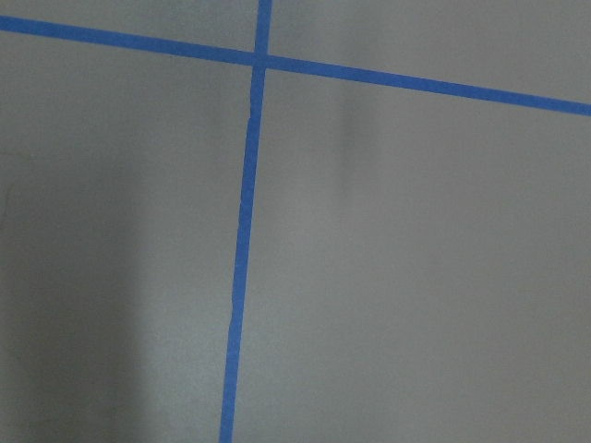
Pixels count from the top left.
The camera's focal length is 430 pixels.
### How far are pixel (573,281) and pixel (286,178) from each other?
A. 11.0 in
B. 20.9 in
A

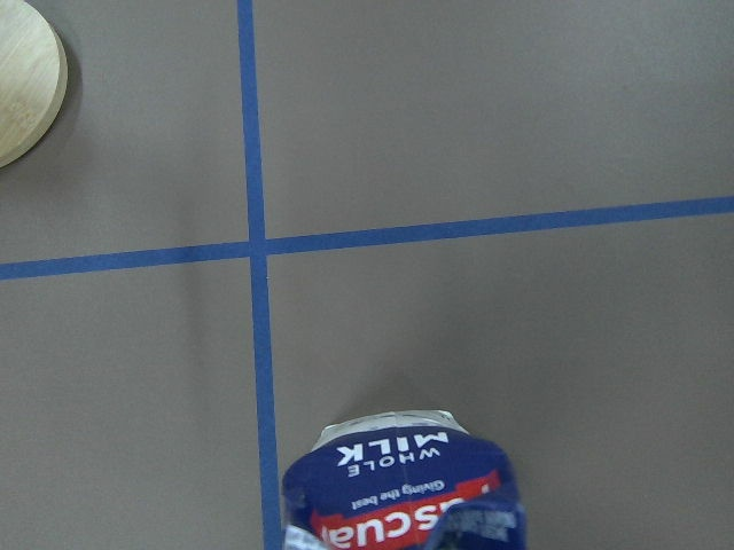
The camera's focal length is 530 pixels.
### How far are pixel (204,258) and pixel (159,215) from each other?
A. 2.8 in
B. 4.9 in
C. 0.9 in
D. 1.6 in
D

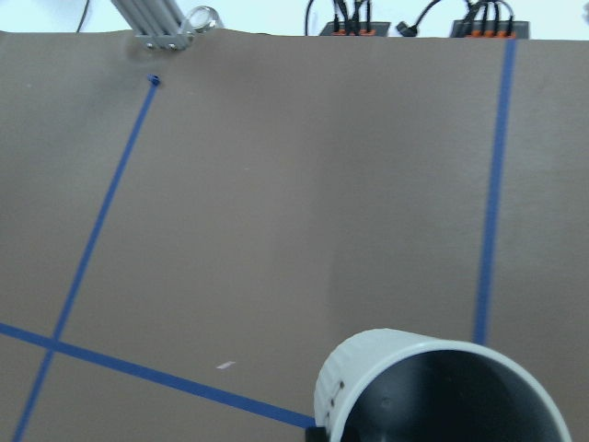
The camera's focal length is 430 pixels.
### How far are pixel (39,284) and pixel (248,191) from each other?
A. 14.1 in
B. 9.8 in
B

